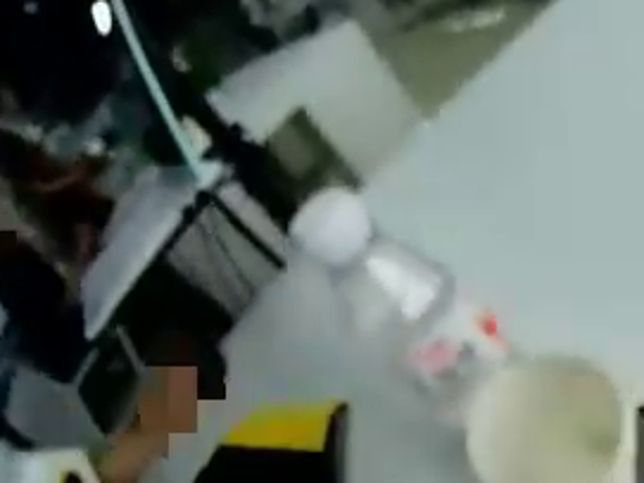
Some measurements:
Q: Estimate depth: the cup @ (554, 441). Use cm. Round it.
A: 17 cm
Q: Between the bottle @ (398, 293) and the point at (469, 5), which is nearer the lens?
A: The bottle @ (398, 293)
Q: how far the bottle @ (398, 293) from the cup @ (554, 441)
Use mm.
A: 90 mm
